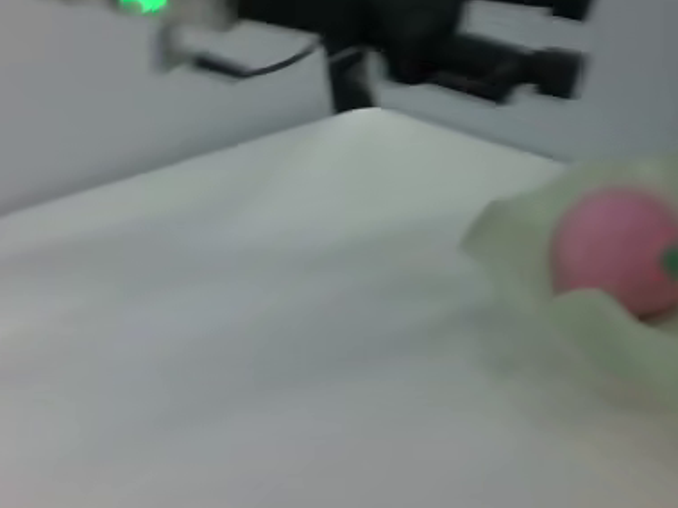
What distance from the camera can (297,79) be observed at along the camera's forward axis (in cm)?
93.5

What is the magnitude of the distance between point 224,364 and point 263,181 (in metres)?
0.280

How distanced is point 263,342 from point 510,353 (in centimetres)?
13.1

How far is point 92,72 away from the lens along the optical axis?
85.0cm

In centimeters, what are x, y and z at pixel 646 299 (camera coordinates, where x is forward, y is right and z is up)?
(47.9, 13.6, -2.0)

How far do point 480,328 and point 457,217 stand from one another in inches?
6.05

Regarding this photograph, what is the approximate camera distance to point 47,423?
528mm

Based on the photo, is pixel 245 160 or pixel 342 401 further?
pixel 245 160

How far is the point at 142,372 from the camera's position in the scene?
0.558 meters

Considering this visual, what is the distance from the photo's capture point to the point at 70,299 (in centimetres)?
66.2

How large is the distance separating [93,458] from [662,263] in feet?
0.873

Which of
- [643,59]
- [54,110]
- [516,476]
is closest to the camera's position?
[516,476]

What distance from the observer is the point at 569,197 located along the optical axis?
554 millimetres

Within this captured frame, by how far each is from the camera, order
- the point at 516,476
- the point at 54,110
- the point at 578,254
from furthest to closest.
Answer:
the point at 54,110, the point at 578,254, the point at 516,476

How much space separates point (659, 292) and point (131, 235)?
1.290ft

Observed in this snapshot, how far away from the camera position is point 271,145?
2.942 ft

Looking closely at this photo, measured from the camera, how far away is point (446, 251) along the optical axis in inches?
25.00

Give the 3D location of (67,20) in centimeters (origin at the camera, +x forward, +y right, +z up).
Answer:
(83.1, -20.8, 17.9)

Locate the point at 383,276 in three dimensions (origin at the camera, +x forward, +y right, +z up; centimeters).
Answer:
(61.5, 2.5, -1.3)

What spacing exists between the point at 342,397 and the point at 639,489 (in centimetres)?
14.7

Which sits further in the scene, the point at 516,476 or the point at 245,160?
the point at 245,160

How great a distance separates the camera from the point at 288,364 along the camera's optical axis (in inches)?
21.23

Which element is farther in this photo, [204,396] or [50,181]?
[50,181]
